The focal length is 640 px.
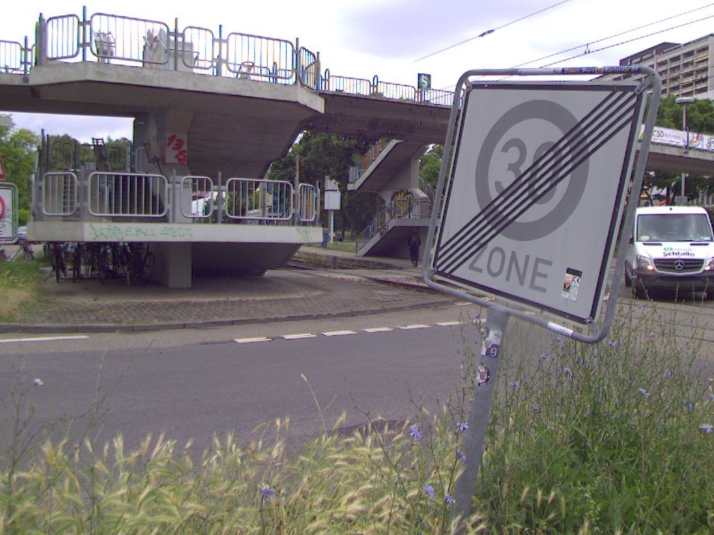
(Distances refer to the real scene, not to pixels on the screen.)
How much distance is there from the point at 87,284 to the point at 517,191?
13108mm

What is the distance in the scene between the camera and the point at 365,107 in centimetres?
2374

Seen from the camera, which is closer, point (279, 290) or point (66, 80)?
point (66, 80)

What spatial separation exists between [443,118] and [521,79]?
2361cm

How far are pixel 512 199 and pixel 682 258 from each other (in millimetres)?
15292

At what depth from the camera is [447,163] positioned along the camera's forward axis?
271 cm

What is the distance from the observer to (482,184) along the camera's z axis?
8.41ft

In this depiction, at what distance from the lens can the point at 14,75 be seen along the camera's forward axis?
18709 millimetres

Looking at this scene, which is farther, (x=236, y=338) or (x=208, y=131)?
(x=208, y=131)

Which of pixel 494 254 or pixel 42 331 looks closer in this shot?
pixel 494 254

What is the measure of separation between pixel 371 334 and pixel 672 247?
10332mm

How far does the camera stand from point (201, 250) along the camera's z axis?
15.8 meters

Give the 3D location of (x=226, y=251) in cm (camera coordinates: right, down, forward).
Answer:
(-329, -38, 1607)

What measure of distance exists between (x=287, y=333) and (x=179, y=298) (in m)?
3.66

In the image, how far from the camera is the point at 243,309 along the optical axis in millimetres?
11044

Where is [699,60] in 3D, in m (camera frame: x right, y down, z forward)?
(1.13, -0.66, 2.08)

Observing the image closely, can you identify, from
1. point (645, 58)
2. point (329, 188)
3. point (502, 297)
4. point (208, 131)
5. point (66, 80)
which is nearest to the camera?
point (645, 58)

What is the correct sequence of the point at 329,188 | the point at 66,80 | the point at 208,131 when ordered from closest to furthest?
the point at 66,80 → the point at 208,131 → the point at 329,188

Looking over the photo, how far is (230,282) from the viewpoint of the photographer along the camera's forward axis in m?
14.9

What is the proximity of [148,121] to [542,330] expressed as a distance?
12217 mm

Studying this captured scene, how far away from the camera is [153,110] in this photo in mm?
16218

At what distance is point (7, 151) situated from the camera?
78.1m

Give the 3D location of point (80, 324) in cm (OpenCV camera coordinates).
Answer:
(-414, 82, 963)
